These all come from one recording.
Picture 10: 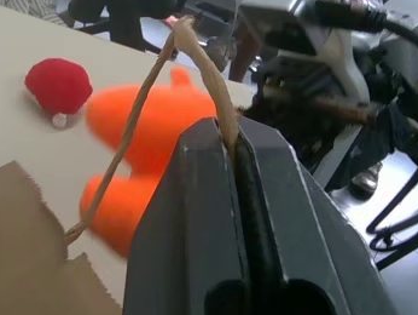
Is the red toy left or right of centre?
left
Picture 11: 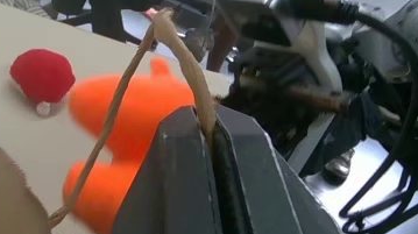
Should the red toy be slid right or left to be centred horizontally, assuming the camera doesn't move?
right
